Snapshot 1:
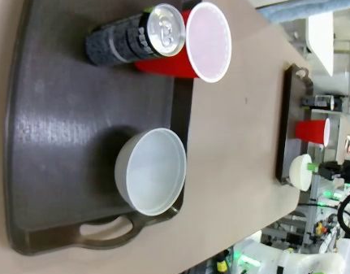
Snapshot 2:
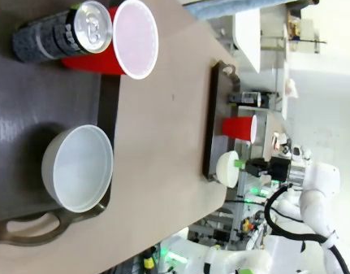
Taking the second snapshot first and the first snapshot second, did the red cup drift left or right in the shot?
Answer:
right
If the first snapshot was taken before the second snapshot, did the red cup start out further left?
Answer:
no
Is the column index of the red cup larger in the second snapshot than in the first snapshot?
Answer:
no
